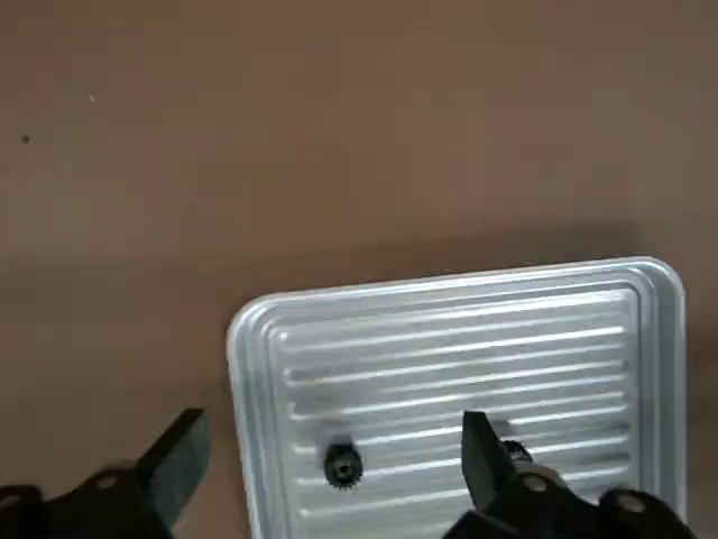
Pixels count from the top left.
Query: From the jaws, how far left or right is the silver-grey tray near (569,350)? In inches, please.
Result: right by 5.1 inches
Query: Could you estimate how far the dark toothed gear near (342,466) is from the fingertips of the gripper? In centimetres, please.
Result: 10.9 centimetres
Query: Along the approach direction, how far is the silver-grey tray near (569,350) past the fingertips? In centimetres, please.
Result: 10.4 centimetres
